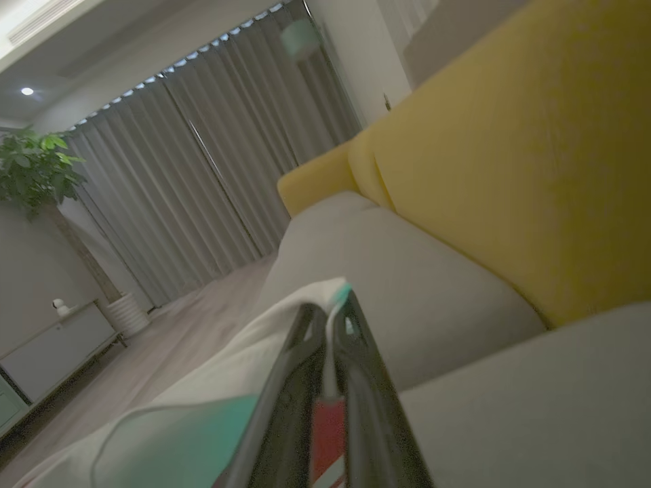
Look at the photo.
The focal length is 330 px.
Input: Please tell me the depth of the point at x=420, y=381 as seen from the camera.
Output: 469 mm
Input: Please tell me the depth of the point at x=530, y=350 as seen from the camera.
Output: 329 mm
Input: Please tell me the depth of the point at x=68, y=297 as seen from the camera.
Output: 2757 mm
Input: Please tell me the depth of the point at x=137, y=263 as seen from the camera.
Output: 3666 mm
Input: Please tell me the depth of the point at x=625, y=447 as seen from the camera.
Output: 196 mm
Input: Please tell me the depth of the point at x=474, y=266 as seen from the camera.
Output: 597 mm
